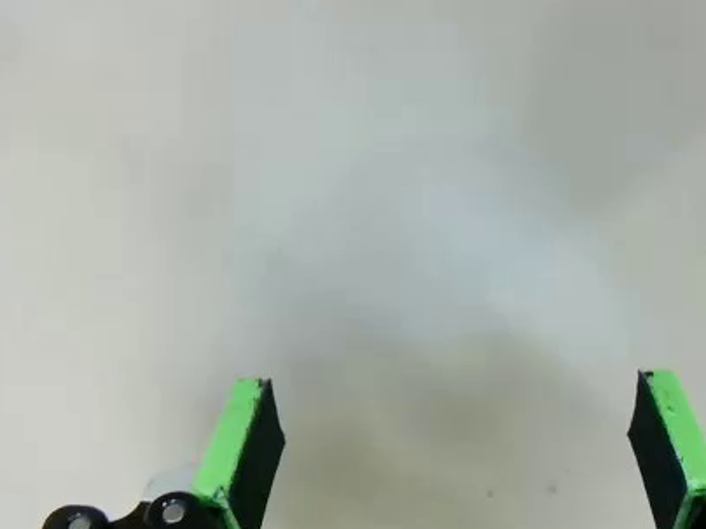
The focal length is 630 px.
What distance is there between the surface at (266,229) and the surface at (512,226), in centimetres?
approximately 9.8 cm
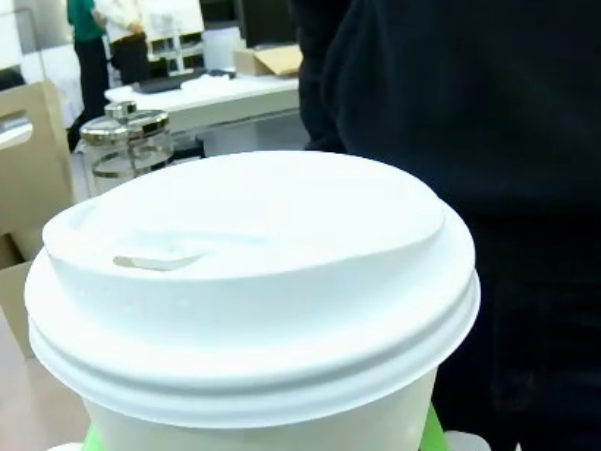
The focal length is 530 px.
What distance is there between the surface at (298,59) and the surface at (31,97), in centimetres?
approximately 129.2 cm
